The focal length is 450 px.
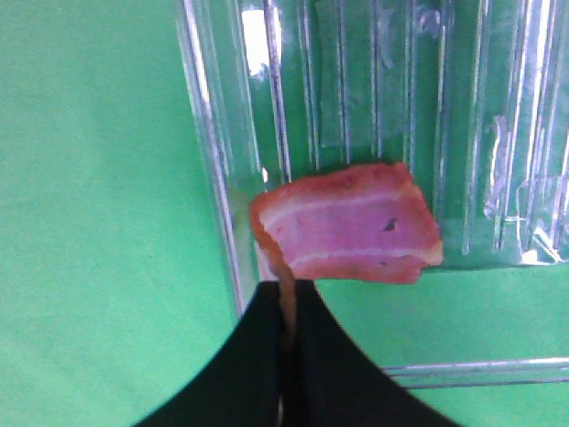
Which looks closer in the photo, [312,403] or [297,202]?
[312,403]

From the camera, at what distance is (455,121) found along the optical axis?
0.505ft

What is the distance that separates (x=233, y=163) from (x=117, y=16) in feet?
0.198

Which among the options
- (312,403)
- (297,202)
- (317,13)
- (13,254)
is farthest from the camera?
(13,254)

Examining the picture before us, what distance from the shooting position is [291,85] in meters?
0.150

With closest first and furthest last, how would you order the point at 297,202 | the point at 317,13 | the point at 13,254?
the point at 317,13 → the point at 297,202 → the point at 13,254

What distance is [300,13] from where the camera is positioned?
140 mm

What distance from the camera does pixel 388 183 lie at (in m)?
0.160

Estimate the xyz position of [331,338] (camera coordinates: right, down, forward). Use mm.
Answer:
(9, 24, 88)

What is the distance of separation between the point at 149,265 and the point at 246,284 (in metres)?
0.040

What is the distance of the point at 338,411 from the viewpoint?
6.5 centimetres

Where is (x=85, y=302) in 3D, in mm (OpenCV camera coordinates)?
(-84, 38, 194)

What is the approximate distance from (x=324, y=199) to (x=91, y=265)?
3.91 inches

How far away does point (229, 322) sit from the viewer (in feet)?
0.646

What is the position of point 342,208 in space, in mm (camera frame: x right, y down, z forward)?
(21, -2, 165)

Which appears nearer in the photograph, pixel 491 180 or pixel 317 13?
pixel 317 13

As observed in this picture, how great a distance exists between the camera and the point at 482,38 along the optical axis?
142 millimetres

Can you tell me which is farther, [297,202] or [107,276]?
[107,276]

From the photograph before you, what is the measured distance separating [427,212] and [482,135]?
32mm

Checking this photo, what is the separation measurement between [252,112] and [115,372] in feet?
0.452

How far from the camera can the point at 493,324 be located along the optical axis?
0.639 feet

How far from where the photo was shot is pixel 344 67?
14.7cm

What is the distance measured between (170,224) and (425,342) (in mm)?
119
